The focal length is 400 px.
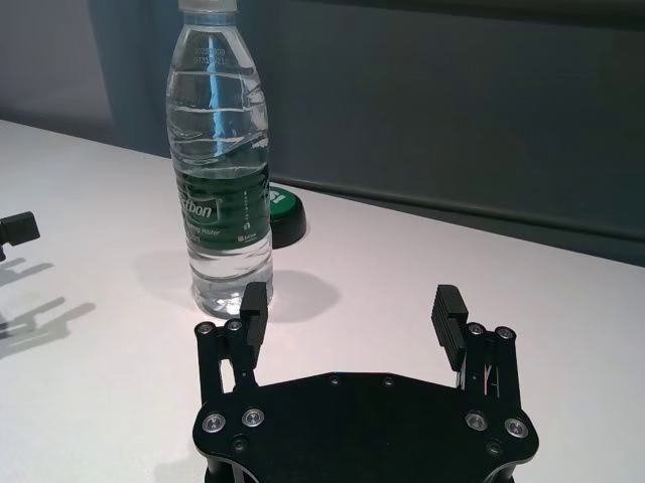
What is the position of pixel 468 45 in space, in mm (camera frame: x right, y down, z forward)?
(227, -317, 624)

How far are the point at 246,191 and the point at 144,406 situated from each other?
0.145 m

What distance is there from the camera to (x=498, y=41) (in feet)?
1.991

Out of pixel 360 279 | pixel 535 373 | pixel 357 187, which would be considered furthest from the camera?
pixel 357 187

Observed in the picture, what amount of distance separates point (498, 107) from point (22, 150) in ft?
2.399

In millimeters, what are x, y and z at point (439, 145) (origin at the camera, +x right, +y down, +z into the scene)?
(208, -182, 716)

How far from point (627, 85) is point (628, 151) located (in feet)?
0.340

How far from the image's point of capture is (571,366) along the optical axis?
28.6 centimetres

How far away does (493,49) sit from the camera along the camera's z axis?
0.615 meters

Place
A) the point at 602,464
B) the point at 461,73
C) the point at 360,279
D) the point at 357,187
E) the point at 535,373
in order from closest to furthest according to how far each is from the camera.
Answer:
the point at 602,464, the point at 535,373, the point at 360,279, the point at 461,73, the point at 357,187

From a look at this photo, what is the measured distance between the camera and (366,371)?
0.893 ft

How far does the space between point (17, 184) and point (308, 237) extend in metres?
0.364

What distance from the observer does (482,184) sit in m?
0.729

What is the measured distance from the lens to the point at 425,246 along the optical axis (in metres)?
0.412

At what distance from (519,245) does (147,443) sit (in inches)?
15.20

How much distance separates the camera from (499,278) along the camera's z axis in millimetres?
373

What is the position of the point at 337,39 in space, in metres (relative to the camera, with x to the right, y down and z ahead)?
(0.021, -0.354, 0.678)

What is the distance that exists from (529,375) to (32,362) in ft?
1.111

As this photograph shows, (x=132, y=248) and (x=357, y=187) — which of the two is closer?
(x=132, y=248)

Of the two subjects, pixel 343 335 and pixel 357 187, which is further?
pixel 357 187

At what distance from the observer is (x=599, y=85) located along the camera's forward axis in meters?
0.592

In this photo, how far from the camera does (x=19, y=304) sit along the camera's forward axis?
306mm

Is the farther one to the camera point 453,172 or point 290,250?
point 453,172
